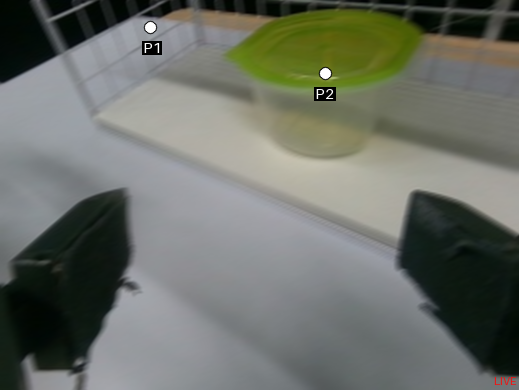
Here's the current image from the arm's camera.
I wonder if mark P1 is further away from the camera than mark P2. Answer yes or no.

yes

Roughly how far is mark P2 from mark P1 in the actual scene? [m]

0.39 meters

